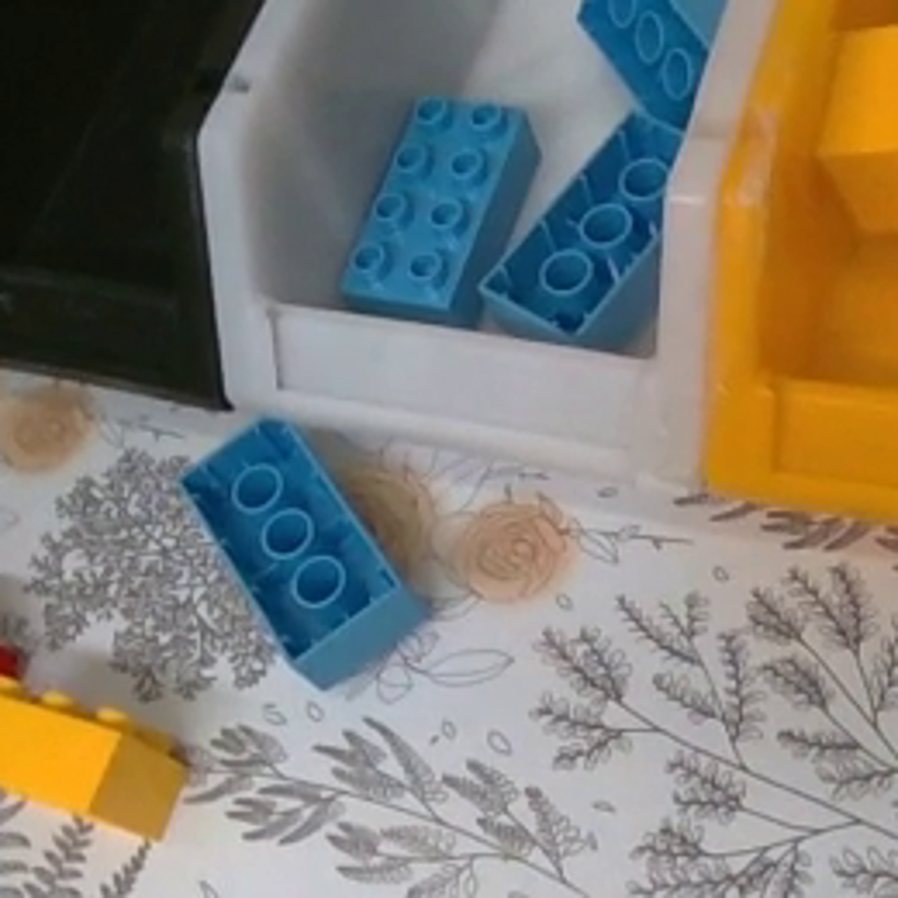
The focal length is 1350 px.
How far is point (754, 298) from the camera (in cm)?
26.9
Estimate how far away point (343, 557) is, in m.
0.324
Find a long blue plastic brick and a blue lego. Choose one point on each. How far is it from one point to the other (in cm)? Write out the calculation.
Long blue plastic brick: pixel (326, 592), depth ≈ 32.2 cm
Blue lego: pixel (578, 274), depth ≈ 33.5 cm
Offset in the image plane ≈ 9.9 cm
Depth offset = 33.5 − 32.2 = 1.3 cm
Distance = √(offset in the image plane² + depth offset²) = √(9.9² + 1.3²) = 10.0 cm
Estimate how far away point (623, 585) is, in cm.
32.1
